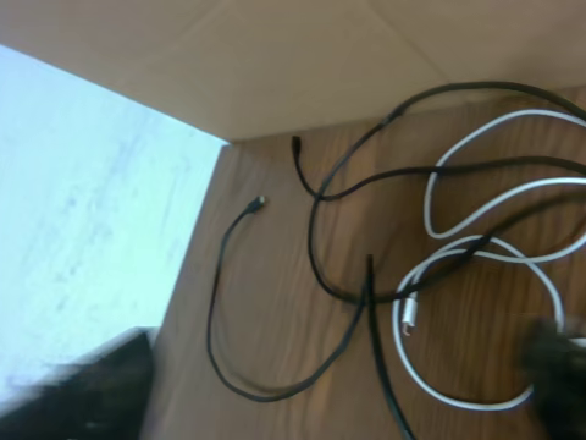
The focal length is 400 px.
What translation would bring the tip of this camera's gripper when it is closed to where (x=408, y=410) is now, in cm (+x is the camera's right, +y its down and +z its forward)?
(6.6, 8.9, 15.6)

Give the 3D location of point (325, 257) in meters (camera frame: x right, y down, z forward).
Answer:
(0.030, 0.034, 0.359)

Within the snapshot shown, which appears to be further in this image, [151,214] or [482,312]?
[151,214]

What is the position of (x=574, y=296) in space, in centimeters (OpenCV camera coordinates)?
(14.9, 4.0, 19.6)

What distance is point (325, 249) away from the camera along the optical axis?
1.188ft

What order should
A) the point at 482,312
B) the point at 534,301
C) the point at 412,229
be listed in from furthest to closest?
the point at 412,229 → the point at 482,312 → the point at 534,301

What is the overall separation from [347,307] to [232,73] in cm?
23.7

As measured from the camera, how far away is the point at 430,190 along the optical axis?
290 millimetres

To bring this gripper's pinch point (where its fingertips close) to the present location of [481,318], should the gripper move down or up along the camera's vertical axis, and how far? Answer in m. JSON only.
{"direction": "down", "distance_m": 0.025}

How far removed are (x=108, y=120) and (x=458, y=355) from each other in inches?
19.70

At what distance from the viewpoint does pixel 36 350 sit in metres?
0.51

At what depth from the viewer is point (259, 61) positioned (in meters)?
0.34

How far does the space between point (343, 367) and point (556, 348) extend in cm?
24.6

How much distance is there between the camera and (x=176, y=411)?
0.48 m

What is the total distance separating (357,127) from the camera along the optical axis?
382 mm

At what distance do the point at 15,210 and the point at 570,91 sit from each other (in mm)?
561

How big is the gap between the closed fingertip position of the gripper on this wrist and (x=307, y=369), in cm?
25.5

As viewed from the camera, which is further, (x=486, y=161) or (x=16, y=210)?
(x=16, y=210)

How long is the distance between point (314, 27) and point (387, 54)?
0.05 metres

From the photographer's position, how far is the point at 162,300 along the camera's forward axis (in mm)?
590

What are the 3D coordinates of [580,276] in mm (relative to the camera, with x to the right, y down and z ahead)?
(152, 30, 196)

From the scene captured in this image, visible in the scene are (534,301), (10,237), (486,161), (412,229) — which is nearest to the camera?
(534,301)

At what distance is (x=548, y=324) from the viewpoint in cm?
20.1

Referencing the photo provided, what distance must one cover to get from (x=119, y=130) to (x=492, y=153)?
46.8 cm

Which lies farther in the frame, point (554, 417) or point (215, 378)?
point (215, 378)

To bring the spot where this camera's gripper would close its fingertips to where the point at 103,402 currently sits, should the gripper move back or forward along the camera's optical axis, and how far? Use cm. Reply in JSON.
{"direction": "back", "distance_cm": 2.0}

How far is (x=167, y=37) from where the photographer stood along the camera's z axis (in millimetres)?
341
